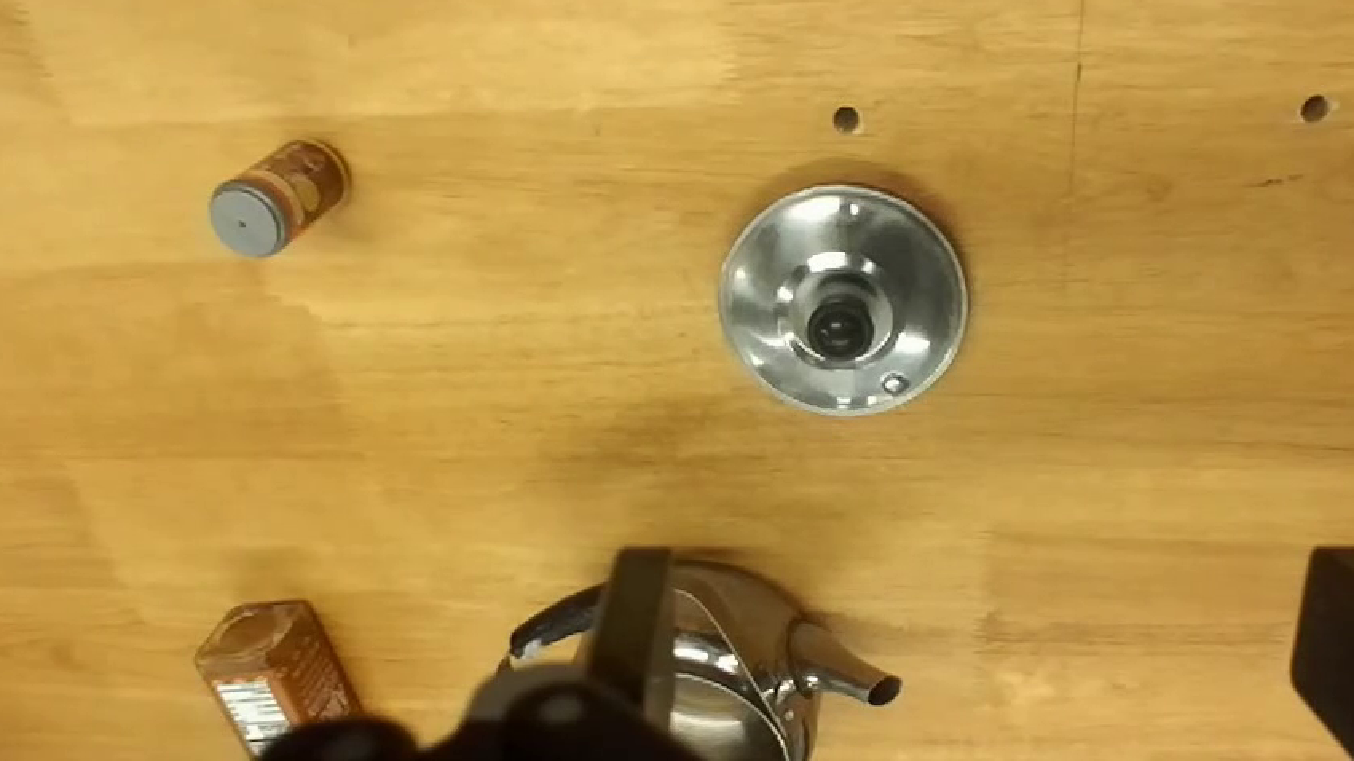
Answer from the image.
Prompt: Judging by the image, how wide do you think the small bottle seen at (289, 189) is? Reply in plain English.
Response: Best guess: 0.028 meters.

